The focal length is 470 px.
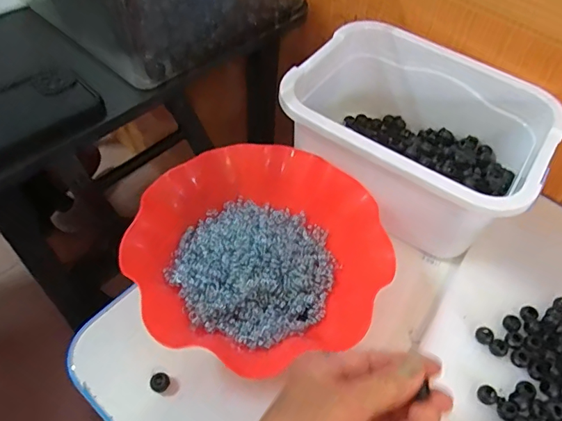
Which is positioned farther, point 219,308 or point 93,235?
point 93,235

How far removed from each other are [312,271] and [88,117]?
25.3 centimetres

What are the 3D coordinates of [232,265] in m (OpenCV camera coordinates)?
(-0.043, 0.049, 0.420)

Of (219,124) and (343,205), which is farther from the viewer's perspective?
(219,124)

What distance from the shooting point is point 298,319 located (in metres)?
0.421

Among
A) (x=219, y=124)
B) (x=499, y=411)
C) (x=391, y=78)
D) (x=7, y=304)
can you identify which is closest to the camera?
(x=499, y=411)

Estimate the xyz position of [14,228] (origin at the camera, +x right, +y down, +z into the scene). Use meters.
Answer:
(-0.289, 0.020, 0.514)

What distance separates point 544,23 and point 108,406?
526mm

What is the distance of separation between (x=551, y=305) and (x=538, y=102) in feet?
0.662

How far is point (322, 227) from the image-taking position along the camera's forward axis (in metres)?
0.481

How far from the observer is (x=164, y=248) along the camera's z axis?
1.590 feet

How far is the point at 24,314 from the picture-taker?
1256 millimetres

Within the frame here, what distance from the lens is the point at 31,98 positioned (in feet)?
1.417

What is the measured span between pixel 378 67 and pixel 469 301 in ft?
0.941

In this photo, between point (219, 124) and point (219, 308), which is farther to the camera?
point (219, 124)

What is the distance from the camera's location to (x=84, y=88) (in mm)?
457

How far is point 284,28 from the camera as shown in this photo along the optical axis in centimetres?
57.9

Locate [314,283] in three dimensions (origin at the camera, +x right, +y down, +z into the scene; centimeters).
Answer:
(3.2, 6.9, 44.1)

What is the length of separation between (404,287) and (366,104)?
0.251 m

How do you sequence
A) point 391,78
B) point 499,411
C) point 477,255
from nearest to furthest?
1. point 499,411
2. point 477,255
3. point 391,78

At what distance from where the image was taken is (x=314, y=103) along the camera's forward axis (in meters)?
0.588

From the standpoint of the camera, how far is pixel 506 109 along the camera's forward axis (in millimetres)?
492

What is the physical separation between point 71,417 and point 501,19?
1099mm
